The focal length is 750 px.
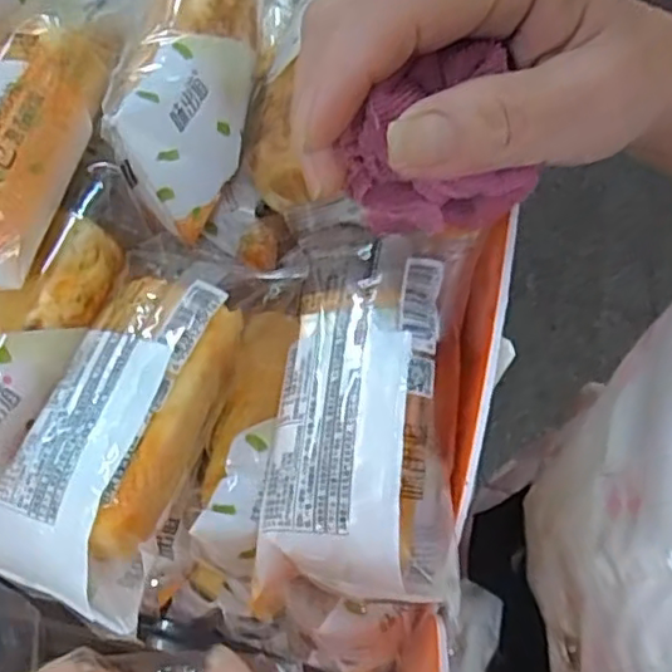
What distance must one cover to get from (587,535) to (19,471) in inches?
7.94

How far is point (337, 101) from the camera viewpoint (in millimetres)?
200

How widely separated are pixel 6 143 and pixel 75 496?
0.386 feet

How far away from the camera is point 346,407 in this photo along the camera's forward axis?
0.239 meters

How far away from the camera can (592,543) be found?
0.903 ft

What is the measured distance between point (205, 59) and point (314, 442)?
5.88 inches

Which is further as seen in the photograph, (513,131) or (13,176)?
(13,176)

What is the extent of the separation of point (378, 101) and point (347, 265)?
74 millimetres

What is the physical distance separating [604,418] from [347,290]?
0.378 feet

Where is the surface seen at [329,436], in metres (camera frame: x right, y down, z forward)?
(-0.003, 0.032, 0.237)

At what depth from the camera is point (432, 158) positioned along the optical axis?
202mm

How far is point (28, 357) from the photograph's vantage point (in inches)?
9.90

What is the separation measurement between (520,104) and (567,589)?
0.601 feet

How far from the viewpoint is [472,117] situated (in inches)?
7.87

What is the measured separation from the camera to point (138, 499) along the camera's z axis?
0.234 m

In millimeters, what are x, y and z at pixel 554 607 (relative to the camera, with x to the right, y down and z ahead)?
(85, 107, 301)

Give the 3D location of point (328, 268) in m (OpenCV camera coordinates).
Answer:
(-0.004, -0.024, 0.271)

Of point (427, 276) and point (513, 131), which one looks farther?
point (427, 276)

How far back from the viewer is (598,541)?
0.893 feet

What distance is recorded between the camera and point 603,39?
21.4 cm
